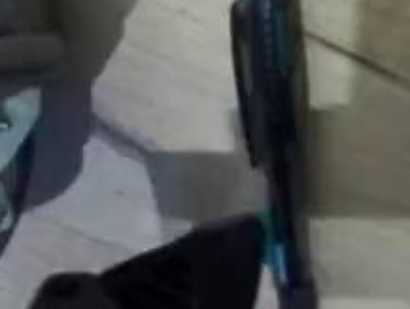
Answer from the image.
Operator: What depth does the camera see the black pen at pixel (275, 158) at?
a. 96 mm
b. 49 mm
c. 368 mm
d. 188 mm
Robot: d
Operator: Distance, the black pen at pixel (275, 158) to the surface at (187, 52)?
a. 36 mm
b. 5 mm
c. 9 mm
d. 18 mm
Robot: a
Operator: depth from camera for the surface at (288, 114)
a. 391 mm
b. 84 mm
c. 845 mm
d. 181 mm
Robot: d
